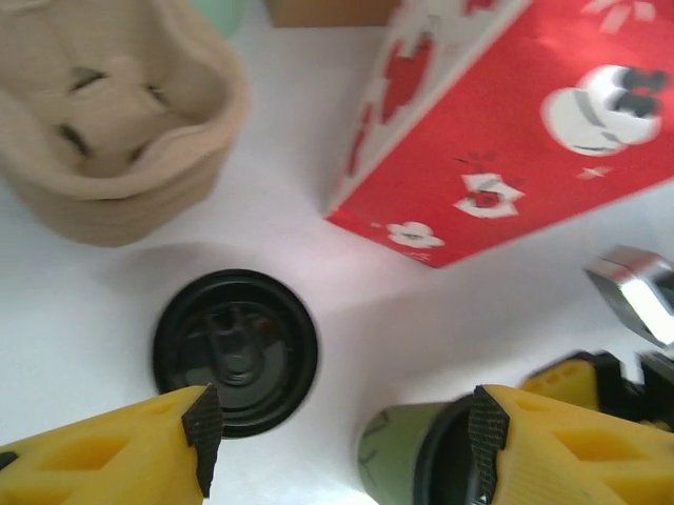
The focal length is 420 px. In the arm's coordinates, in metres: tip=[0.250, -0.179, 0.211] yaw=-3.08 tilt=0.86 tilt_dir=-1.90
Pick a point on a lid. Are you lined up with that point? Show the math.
Lid: pixel (235, 331)
Spot straight below the gripper: (234, 398)
Gap right in the picture: about -0.002 m
Gap up in the picture: about 0.036 m
Picture right, in the arm's axes = (cos(yaw), sin(yaw)) = (cos(-3.08), sin(-3.08)) = (-0.998, -0.062)
Picture up, in the arm's axes = (-sin(yaw), cos(yaw)) = (0.062, -0.998)
Move = gap right * picture right + gap up * picture up = -0.002 * (-0.998, -0.062) + 0.036 * (0.062, -0.998) = (0.004, -0.036) m
Goal = tip + move = (0.250, -0.179) + (0.004, -0.036) = (0.254, -0.215) m
Length of the move = sqrt(0.004^2 + (-0.036)^2) = 0.036 m
Lined up (within 0.02 m)? 0.036 >= 0.02, so no
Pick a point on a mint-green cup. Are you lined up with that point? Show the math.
Mint-green cup: pixel (223, 20)
Spot straight below the gripper: (234, 398)
Gap right in the picture: about -0.025 m
Gap up in the picture: about 0.270 m
Picture right, in the arm's axes = (cos(yaw), sin(yaw)) = (cos(-3.08), sin(-3.08)) = (-0.998, -0.062)
Picture up, in the arm's axes = (-sin(yaw), cos(yaw)) = (0.062, -0.998)
Move = gap right * picture right + gap up * picture up = -0.025 * (-0.998, -0.062) + 0.270 * (0.062, -0.998) = (0.042, -0.268) m
Goal = tip + move = (0.250, -0.179) + (0.042, -0.268) = (0.292, -0.447) m
Length of the move = sqrt(0.042^2 + (-0.268)^2) = 0.271 m
Lined up (within 0.02 m)? 0.271 >= 0.02, so no
